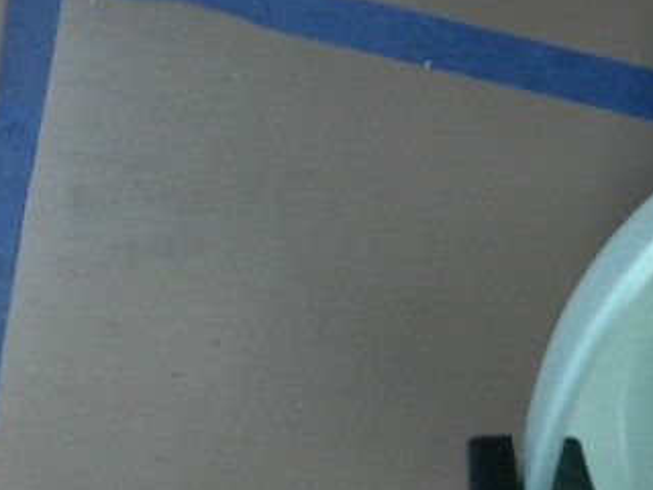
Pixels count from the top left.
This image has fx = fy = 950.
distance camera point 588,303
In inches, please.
6.4 in

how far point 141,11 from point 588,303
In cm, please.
10.1 cm

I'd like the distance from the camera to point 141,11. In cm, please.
18.7 cm

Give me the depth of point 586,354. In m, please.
0.159 m

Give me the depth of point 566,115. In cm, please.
18.4 cm

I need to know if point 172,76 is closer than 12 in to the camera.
Yep

